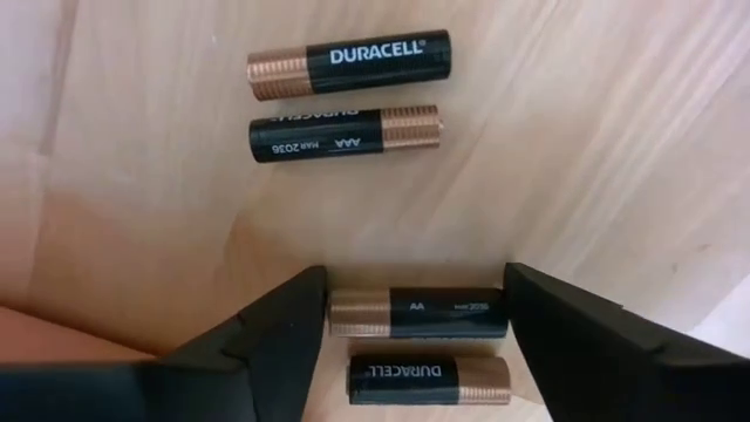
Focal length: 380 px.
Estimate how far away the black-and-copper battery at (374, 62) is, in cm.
7.9
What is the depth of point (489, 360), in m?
0.109
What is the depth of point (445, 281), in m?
0.106
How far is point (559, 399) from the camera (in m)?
0.076
